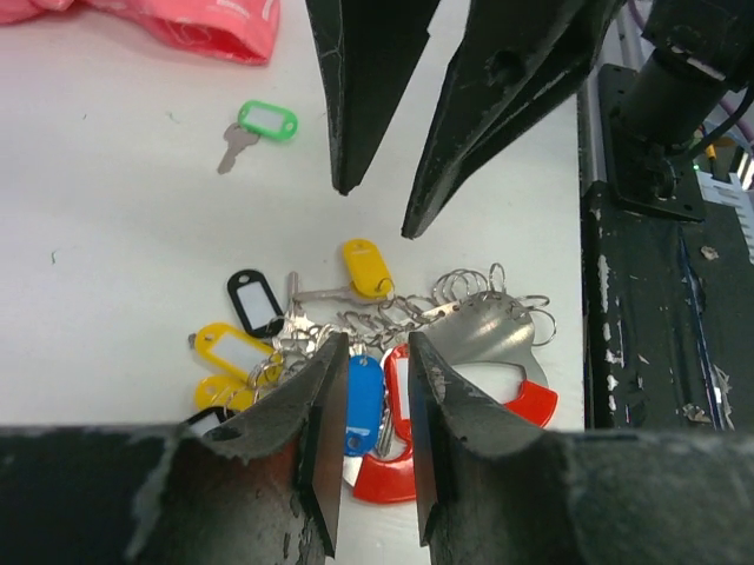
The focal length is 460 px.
Tap the yellow tag located at <370, 276> on its right side, camera view. Does the yellow tag located at <370, 276> end up closer or farther, relative to the stamped key located at <237, 135>?

Closer

If this photo were turned upside down, would the yellow tag located at <370, 276> show up to the right or left of the stamped key located at <237, 135>?

Left

If the photo were a map with north at the top, would the stamped key located at <237, 135> be south of the yellow tag located at <370, 276>?

No

